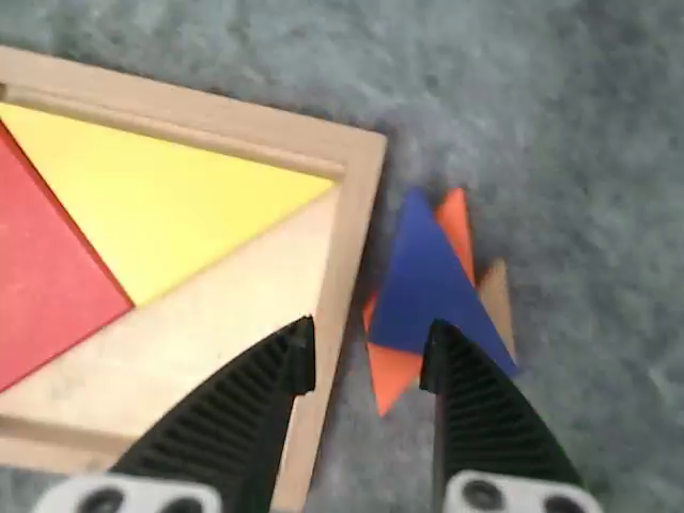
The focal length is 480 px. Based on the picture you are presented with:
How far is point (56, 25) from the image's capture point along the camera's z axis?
0.142 meters

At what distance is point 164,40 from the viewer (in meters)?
0.143

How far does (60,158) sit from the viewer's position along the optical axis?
13.9cm

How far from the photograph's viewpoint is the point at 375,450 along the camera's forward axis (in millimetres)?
167

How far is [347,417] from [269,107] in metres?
0.104

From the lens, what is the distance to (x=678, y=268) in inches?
6.28

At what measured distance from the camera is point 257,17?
0.143 metres

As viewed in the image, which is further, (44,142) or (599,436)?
(599,436)

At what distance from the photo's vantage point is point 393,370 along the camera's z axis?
0.510 feet

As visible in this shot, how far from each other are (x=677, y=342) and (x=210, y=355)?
15.6cm

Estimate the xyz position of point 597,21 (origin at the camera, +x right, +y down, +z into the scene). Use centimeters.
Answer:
(7.9, -6.9, 14.6)

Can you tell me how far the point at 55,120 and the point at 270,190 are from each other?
6.3 cm

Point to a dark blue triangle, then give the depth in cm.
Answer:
(428,279), 14.2 cm

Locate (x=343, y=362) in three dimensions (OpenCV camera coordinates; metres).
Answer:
(0.002, 0.037, 0.162)

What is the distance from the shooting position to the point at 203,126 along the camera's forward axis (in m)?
0.140
